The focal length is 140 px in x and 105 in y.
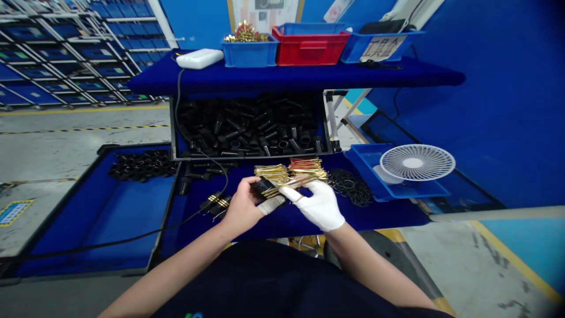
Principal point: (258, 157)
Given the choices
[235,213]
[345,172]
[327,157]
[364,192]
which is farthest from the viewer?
[327,157]

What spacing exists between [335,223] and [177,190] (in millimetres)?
547

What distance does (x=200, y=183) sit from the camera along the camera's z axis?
0.568 meters

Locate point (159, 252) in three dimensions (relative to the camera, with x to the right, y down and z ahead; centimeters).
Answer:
(-29.7, 37.6, 41.2)

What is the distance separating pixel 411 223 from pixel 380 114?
24.31 inches

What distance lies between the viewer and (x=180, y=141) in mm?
547

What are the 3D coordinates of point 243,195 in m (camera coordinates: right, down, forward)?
(-0.028, 0.096, 0.264)

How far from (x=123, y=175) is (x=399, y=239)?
7.346 ft

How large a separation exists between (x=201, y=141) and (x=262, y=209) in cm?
45.2

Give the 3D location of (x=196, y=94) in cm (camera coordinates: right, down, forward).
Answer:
(-24.6, -33.9, 55.5)

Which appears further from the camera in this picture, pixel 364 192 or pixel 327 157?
pixel 327 157

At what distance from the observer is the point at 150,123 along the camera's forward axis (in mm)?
2494

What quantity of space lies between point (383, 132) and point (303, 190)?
69.0 cm

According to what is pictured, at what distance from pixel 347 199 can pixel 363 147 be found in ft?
0.959

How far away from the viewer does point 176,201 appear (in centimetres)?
53.5

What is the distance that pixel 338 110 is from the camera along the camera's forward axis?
2.605 meters

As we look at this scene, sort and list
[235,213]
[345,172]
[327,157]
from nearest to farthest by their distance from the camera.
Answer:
[235,213] → [345,172] → [327,157]

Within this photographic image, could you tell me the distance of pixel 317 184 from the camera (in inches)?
9.59

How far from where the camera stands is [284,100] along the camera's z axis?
560mm

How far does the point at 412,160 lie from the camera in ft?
1.414

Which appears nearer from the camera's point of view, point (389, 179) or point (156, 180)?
point (389, 179)

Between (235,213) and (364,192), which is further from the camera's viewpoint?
(364,192)

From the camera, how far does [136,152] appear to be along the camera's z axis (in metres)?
0.751
